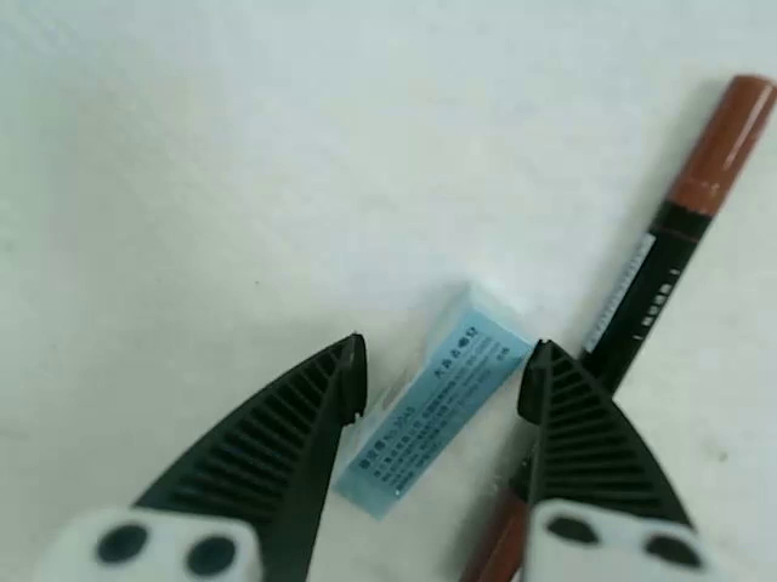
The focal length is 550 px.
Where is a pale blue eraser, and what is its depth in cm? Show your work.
Position in the image: (424, 412)
Opposite edges: (343, 495), (508, 310)
Apparent size = sqrt((508 - 343)^2 + (495 - 310)^2) = 248 px
Physical size ≈ 6.5 cm
Depth = focal length * physical size / apparent size = 550 * 6.5 / 248 = 14.4 cm
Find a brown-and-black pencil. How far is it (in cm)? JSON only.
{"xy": [656, 268], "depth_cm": 12.0}
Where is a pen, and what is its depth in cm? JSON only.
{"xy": [680, 229], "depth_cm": 11.6}
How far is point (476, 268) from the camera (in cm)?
13.5
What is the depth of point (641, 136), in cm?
12.3
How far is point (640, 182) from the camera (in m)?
0.125
